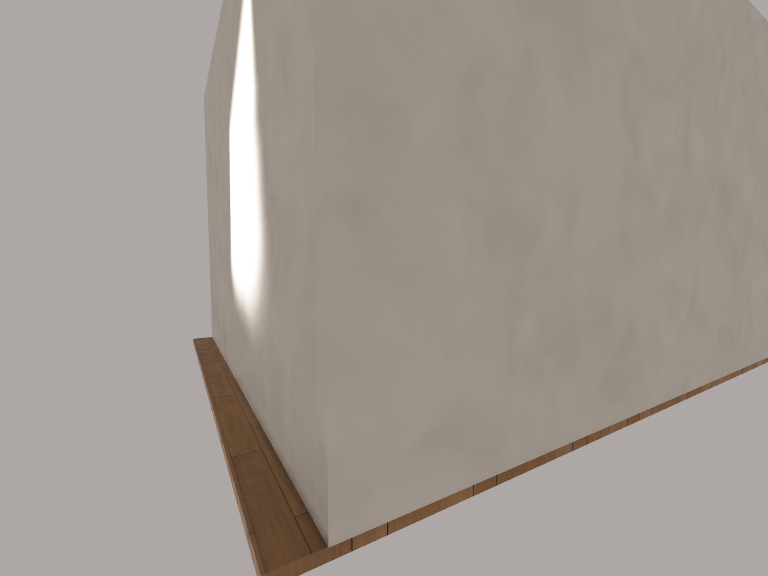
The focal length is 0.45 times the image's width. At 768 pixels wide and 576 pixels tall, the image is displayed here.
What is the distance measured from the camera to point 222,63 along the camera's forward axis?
8.588 ft

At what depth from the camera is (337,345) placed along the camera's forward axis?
1.048 meters

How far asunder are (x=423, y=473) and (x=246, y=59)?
6.952 feet

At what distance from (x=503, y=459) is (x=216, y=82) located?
339.3 cm

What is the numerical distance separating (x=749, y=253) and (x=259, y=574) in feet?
12.639

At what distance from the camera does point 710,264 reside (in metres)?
2.427

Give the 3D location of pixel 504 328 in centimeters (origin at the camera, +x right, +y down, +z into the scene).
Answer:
(47.6, 16.0, 141.2)

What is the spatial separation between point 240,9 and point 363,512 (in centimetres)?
248.7

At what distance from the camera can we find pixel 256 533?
1130mm

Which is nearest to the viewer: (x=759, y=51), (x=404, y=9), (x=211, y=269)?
(x=404, y=9)

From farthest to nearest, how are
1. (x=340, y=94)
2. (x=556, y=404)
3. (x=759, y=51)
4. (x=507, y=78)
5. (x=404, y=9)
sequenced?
(x=759, y=51)
(x=556, y=404)
(x=507, y=78)
(x=404, y=9)
(x=340, y=94)

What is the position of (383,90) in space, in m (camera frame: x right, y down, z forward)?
(-0.002, -0.594, 1.074)

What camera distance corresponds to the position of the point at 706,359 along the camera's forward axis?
8.181ft

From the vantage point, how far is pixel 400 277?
3.760 ft

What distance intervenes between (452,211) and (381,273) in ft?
1.164

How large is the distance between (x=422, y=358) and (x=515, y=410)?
55.9 cm

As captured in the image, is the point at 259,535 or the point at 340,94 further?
the point at 259,535

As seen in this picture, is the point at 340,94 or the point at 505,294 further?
the point at 505,294

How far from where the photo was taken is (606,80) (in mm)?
1667

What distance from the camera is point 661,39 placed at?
190.4cm

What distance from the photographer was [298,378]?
4.180 feet

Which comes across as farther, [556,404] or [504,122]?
[556,404]

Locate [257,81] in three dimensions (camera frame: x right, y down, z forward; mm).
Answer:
(-589, -961, 1662)
